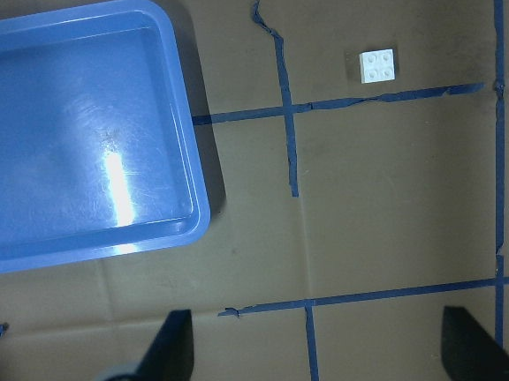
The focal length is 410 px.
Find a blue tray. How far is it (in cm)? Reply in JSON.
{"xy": [101, 171], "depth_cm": 47.0}
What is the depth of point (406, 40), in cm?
44.3
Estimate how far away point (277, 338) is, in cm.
51.9
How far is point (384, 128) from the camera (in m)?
0.463
